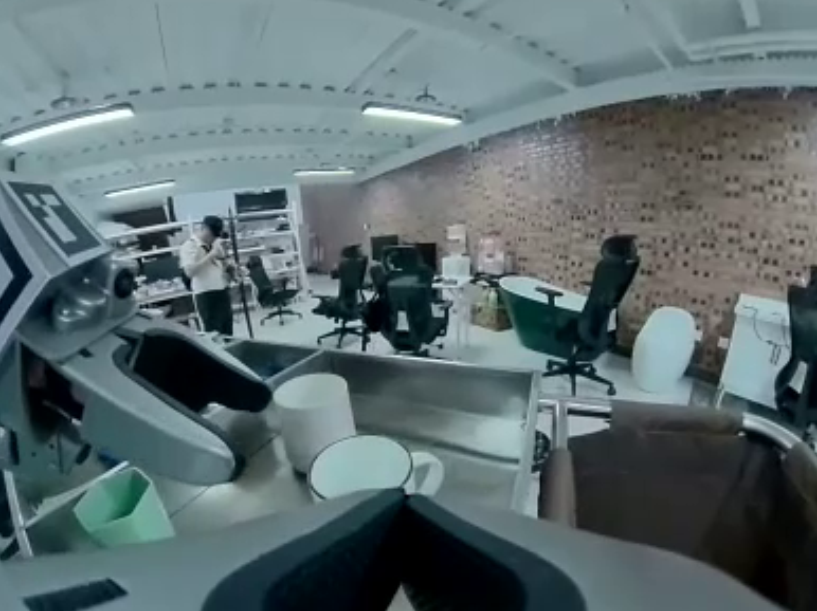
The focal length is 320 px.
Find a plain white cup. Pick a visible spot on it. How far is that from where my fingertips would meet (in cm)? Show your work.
Where the fingertips would meet: at (390, 489), depth: about 10.7 cm
Plain white cup: at (307, 419), depth: about 32.2 cm
Forward = object depth - fingertip depth = 32.2 - 10.7 = 21.5 cm
Right of the fingertips: about -10.1 cm
Down from the fingertips: about 3.2 cm
Straight-line distance = sqrt(forward^2 + right^2 + down^2) = sqrt(21.5^2 + (-10.1)^2 + 3.2^2) = 24.0 cm
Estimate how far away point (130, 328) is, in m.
0.165
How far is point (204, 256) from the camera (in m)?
2.431
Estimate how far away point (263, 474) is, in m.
0.350
